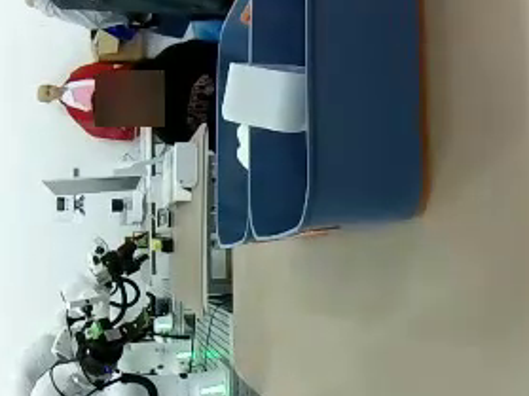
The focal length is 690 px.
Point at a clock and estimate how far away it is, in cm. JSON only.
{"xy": [262, 95], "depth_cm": 55.7}
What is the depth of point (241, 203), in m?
0.831
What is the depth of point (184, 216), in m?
2.440
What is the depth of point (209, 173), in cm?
201.0
